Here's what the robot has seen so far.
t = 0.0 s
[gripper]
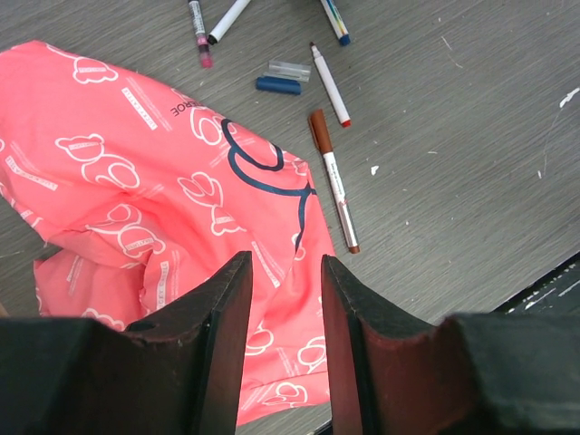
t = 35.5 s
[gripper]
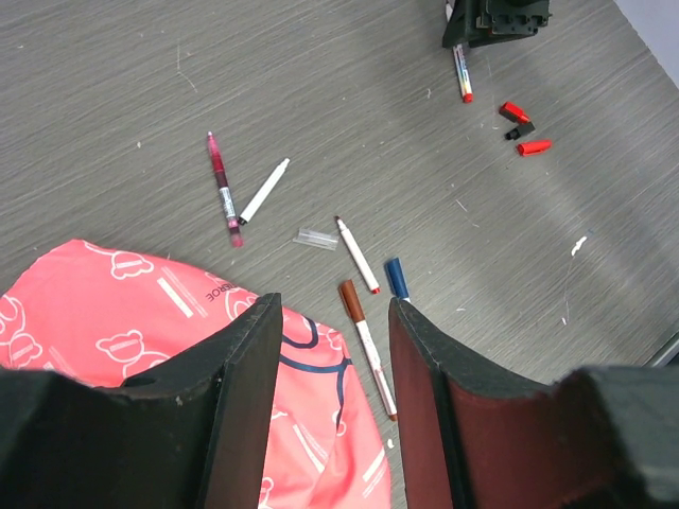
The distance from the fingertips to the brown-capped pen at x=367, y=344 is 10.3 inches.
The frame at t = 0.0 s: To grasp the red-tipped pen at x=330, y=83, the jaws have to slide right.
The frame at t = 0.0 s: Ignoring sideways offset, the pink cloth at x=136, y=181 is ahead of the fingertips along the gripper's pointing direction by 4.2 inches.
